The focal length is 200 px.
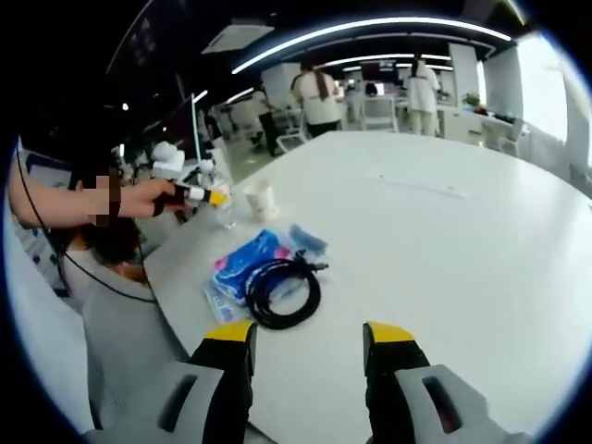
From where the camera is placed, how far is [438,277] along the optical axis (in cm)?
23.5

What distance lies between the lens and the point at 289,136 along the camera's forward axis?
2.231 metres

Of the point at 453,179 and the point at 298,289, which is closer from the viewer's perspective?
the point at 298,289

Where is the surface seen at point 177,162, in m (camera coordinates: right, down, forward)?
(-0.251, -0.133, 0.310)

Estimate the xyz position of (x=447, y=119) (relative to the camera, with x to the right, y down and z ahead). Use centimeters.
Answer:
(209.5, -161.8, 195.9)

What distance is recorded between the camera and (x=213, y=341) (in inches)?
2.99

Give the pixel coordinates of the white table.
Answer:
(481, 250)

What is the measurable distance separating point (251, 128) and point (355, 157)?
14.225 ft

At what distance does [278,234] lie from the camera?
40.4 centimetres

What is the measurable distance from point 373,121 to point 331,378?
2.706 metres

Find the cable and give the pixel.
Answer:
(280, 291)

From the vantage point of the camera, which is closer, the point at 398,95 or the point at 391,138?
the point at 391,138

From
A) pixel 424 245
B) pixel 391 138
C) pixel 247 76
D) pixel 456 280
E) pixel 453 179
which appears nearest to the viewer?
pixel 456 280

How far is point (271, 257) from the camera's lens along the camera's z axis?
0.318 m

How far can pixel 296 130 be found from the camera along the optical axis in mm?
2459

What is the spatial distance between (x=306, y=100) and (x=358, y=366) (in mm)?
2319

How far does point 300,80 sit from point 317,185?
1.940 m

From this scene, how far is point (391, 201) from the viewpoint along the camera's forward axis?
0.408 m

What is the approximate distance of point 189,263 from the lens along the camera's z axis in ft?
1.306
